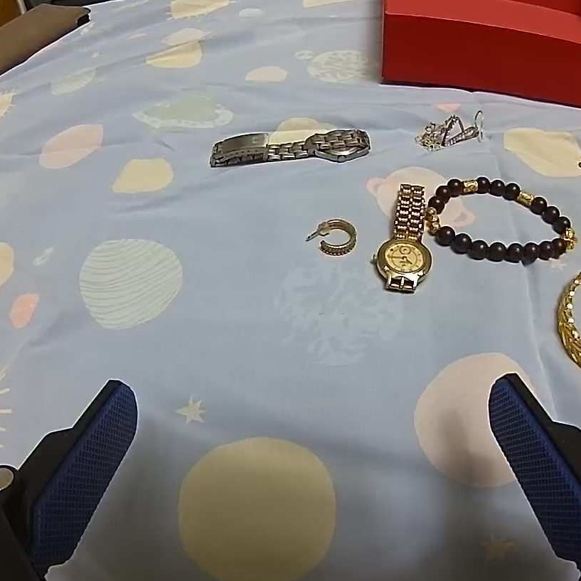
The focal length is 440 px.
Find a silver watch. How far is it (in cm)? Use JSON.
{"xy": [335, 144], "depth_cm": 23.0}
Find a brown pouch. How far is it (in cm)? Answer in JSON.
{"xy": [30, 32], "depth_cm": 40.4}
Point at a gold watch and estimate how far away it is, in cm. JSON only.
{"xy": [402, 260], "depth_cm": 17.9}
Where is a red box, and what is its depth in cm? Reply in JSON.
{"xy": [438, 32], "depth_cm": 24.6}
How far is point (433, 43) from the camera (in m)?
0.252
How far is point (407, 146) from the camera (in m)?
0.232
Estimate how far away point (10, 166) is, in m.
0.247
